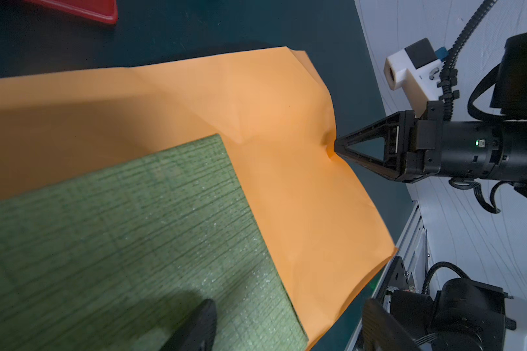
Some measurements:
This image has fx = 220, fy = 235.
- Relative move from jaws to the paper located at <66, 124>, in m?
- 0.122 m left / 0.063 m up / 0.064 m forward.
